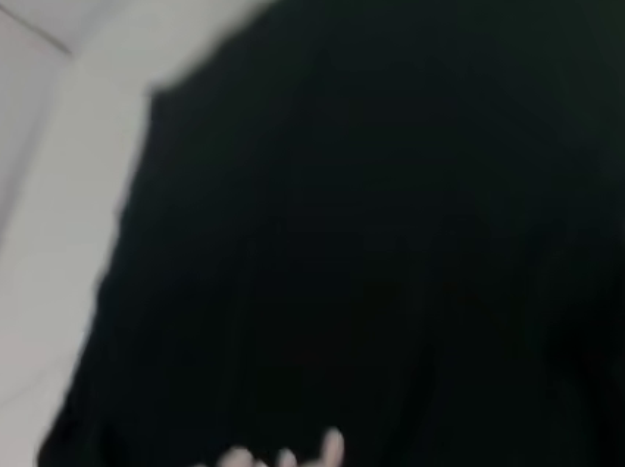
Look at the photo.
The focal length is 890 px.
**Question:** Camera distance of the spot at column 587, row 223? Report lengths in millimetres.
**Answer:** 370 mm.

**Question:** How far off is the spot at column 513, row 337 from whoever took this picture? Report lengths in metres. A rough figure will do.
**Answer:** Estimated at 0.37 m.

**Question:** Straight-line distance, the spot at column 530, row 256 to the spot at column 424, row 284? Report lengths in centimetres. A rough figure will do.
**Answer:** About 7 cm, straight-line.

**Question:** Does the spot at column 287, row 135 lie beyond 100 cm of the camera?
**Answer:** no

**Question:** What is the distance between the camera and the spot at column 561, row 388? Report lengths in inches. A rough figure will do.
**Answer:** Maybe 13 in.

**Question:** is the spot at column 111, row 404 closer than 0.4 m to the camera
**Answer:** no

